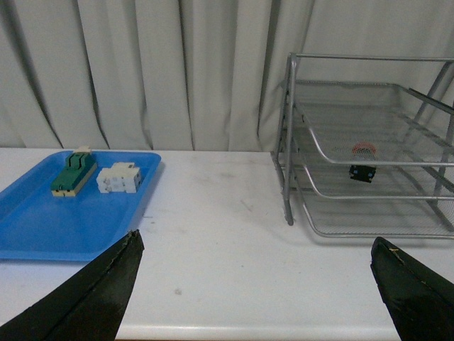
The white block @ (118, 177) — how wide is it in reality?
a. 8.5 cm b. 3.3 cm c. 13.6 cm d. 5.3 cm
a
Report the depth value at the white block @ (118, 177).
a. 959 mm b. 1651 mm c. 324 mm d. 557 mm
d
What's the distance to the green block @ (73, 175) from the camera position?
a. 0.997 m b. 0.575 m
b
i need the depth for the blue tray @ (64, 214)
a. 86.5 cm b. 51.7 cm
b
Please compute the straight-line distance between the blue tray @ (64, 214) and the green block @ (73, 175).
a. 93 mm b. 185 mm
a
